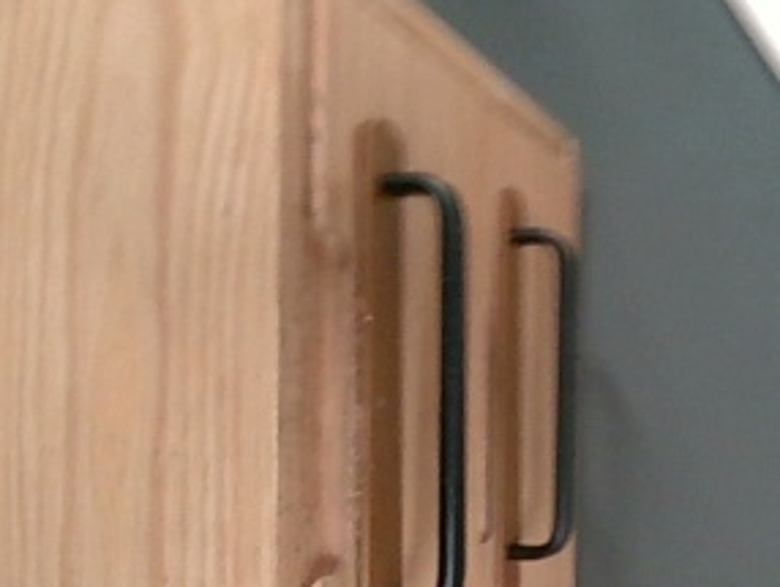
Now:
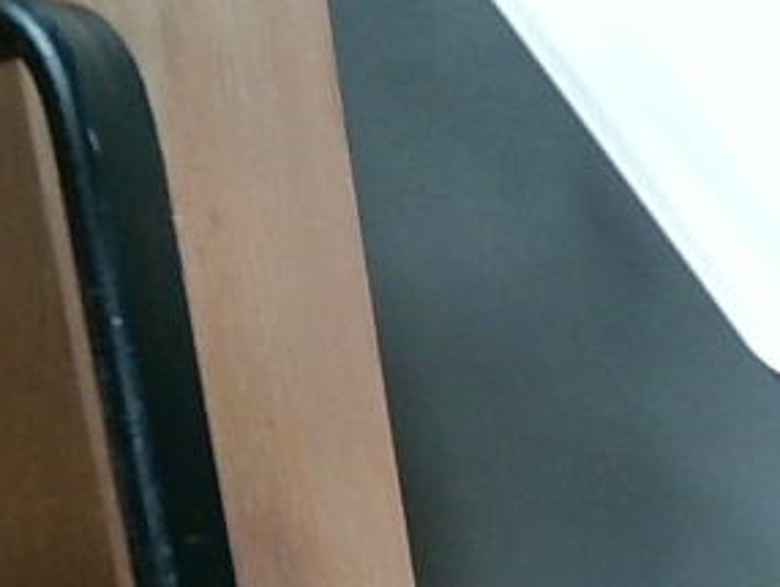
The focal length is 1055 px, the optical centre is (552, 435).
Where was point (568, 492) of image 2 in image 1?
out of view
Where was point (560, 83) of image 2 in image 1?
out of view
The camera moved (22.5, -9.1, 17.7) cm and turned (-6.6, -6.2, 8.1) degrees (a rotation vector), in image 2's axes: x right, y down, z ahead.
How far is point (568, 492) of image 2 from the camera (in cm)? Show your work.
In image 1: out of view, so can't triangulate
Depth ≈ 41.1 cm
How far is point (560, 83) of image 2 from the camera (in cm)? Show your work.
In image 1: out of view, so can't triangulate
Depth ≈ 37.7 cm
